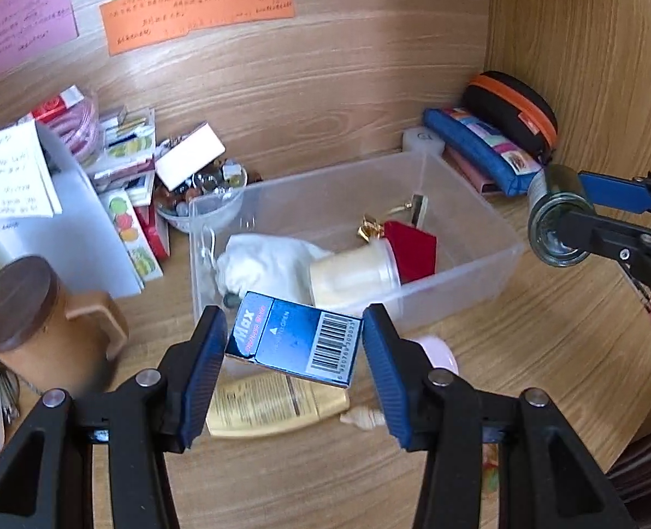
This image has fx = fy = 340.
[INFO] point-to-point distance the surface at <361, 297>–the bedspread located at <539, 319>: not in the image
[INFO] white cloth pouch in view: yes
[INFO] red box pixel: <414, 247>
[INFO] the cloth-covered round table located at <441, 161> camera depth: not found
